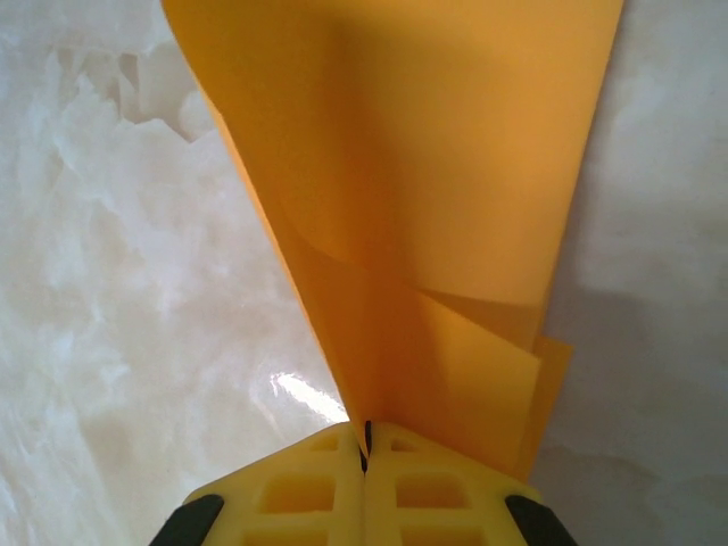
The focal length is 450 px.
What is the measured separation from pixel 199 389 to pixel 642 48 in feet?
0.42

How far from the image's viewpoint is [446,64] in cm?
9.2

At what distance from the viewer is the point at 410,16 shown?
3.75 inches

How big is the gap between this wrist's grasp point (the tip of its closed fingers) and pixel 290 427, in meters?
0.03

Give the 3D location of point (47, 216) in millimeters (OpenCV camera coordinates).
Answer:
(-117, -23, 163)

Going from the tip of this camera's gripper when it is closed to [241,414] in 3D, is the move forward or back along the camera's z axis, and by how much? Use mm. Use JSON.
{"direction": "forward", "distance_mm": 26}

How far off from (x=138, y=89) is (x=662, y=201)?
14.6cm

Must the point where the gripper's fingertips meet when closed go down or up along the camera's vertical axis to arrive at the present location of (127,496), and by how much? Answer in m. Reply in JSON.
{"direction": "down", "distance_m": 0.034}

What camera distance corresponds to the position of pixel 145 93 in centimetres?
13.9

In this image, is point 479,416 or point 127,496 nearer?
point 479,416

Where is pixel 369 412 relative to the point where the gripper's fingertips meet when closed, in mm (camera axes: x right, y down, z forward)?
(0, -8, -2)

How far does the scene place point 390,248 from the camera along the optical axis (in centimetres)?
9.8

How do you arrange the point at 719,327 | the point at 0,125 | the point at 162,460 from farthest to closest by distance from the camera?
the point at 0,125
the point at 162,460
the point at 719,327

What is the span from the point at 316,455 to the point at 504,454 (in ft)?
0.12

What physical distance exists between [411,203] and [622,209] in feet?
0.13

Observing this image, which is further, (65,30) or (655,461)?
(65,30)

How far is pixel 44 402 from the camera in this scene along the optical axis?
16.2 centimetres

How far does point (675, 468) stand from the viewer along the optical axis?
0.07 metres

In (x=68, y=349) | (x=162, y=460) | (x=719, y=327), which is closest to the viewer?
(x=719, y=327)

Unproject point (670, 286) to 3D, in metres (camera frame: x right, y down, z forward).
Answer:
(0.053, 0.001, 0.076)

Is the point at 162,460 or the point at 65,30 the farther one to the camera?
the point at 65,30

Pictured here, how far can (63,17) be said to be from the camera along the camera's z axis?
0.16 metres

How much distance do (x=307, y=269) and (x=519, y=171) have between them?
47 millimetres

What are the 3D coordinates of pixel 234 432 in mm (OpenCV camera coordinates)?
(-35, 42, 120)

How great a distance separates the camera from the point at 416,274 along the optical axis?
0.314 ft

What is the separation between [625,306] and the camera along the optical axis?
0.08 m

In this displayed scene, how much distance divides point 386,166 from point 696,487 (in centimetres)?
8.2
